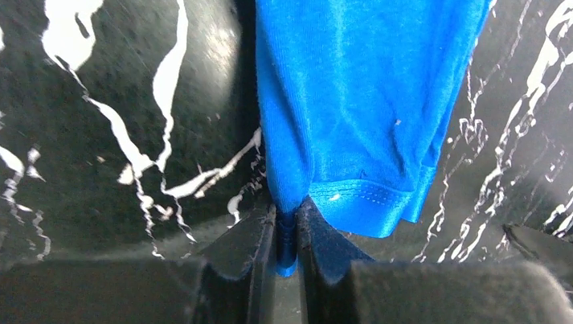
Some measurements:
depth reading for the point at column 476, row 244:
10.9 in
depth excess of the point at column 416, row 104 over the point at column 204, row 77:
0.8 in
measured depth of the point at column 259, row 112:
5.1 in
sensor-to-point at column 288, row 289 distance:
7.8 in
